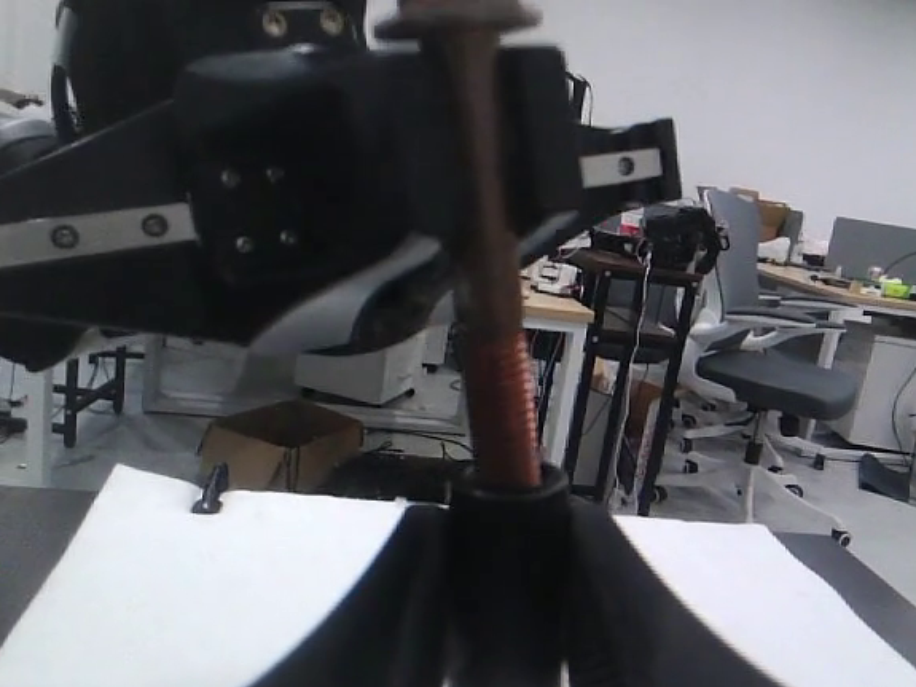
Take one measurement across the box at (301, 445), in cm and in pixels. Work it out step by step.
Physical size ≈ 43.2 cm
Endpoints: (203, 442), (359, 448)
Size in pixels = sqrt((359 - 203)^2 + (448 - 442)^2) = 156 px
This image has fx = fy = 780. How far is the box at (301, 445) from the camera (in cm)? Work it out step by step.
Depth = focal length * physical size / size in pixels = 780 * 43.2 / 156 = 216.0 cm
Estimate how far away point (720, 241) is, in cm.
219.1
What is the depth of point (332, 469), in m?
2.188
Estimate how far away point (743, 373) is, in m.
2.668
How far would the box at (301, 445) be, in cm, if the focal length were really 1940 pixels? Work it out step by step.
Depth = focal length * physical size / size in pixels = 1940 * 43.2 / 156 = 537.2 cm
